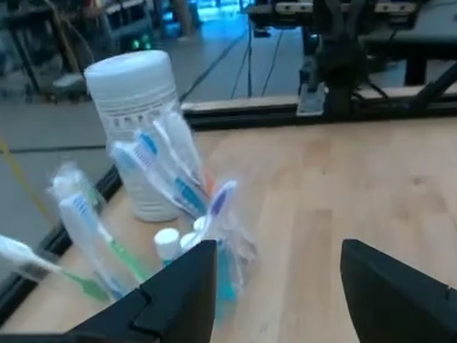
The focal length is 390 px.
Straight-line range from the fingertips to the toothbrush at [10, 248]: 0.23 m.
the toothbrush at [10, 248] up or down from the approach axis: Down.
